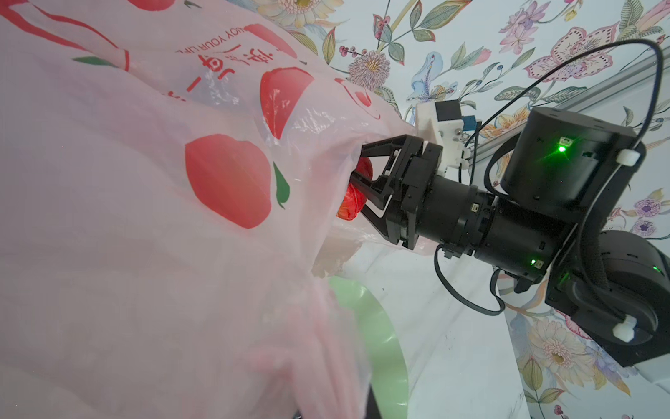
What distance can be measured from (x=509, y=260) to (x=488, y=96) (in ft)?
1.886

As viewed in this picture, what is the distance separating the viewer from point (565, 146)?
174 mm

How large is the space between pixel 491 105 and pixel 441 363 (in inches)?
22.60

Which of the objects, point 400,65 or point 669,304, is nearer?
point 669,304

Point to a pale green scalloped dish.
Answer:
[368, 319]

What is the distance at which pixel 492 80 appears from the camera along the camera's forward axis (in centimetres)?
61.9

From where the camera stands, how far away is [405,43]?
0.526 meters

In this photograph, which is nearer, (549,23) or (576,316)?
(576,316)

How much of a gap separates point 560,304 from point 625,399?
24.43 inches

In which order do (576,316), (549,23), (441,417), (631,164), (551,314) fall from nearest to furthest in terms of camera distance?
(631,164) < (576,316) < (441,417) < (549,23) < (551,314)

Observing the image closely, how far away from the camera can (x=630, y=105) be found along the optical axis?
59.5 centimetres

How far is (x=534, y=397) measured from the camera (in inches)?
25.72

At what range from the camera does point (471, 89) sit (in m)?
0.640

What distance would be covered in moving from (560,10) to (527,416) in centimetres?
75.8

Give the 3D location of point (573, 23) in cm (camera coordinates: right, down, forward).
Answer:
(44.1, -32.0, 50.2)

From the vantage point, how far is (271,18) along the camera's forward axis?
0.456 metres

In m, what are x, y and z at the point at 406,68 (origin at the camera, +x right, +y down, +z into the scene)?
(0.149, -0.270, 0.574)

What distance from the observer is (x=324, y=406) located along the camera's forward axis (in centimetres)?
7.1

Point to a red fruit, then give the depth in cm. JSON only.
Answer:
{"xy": [351, 206], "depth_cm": 27.1}
